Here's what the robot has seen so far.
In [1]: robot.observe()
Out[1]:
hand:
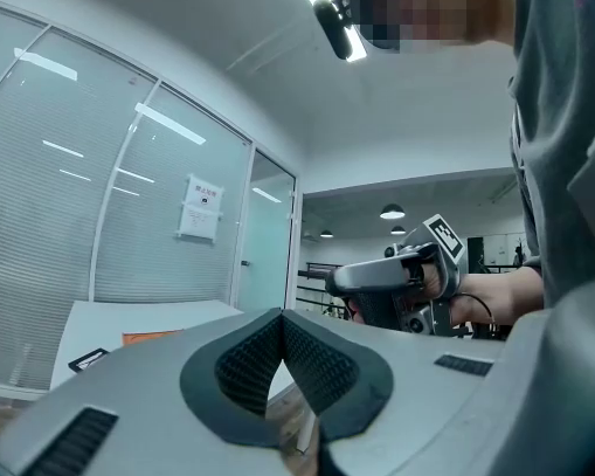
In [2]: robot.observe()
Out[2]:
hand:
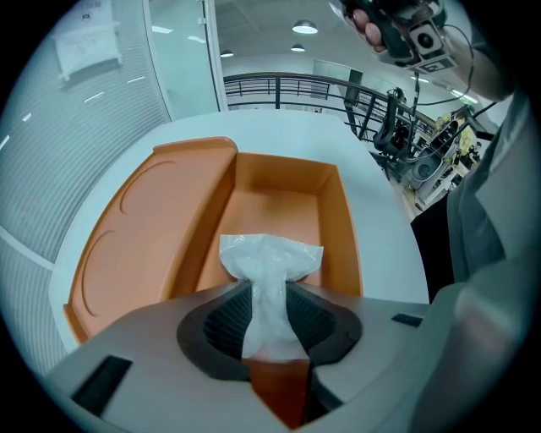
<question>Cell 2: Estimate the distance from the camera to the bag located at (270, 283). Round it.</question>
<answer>0.1 m</answer>
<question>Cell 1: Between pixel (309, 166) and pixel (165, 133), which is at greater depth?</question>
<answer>pixel (309, 166)</answer>
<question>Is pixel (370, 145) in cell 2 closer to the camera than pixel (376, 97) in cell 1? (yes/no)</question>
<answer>yes</answer>
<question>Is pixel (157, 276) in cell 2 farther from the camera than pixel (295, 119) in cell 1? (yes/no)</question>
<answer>no</answer>
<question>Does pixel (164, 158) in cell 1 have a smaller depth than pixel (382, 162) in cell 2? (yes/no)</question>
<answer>yes</answer>
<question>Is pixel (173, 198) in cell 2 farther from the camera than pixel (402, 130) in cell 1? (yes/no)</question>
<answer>no</answer>
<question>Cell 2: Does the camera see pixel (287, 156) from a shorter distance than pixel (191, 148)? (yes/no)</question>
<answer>no</answer>
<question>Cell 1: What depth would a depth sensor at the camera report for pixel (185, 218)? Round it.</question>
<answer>1.1 m</answer>
